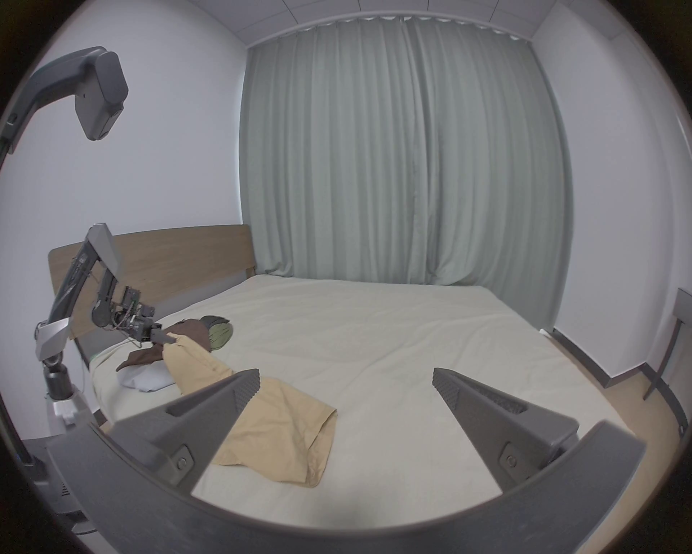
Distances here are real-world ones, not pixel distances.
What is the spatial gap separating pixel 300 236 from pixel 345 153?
0.747m

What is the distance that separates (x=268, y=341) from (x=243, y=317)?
11.30 inches

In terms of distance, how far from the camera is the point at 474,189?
108.8 centimetres

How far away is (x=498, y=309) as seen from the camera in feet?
2.889

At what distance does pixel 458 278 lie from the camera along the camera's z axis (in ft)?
4.132

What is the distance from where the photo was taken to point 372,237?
53.96 inches

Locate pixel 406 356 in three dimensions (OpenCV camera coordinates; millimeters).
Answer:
(205, 264, 583)

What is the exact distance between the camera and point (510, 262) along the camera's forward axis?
115.1 centimetres

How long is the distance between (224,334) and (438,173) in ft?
5.174

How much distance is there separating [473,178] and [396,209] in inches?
23.77

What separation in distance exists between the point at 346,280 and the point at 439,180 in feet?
3.393

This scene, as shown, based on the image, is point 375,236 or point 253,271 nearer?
point 375,236

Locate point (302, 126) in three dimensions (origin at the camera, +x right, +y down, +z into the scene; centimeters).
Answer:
(-34.5, -122.1, 123.6)

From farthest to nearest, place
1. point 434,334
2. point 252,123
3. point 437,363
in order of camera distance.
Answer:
point 252,123 → point 434,334 → point 437,363

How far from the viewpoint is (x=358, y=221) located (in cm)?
138.5

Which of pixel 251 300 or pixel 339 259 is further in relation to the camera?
pixel 339 259

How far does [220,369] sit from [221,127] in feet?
6.039

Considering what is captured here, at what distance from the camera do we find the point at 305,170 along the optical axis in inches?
53.80

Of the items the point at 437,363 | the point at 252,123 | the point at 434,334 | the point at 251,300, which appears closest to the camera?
the point at 437,363

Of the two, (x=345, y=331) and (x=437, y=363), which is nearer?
(x=437, y=363)

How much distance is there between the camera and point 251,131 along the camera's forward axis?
1279 mm

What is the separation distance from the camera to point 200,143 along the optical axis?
0.995 metres

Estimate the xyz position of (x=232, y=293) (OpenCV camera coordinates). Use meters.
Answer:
(-0.782, 0.110, 1.172)
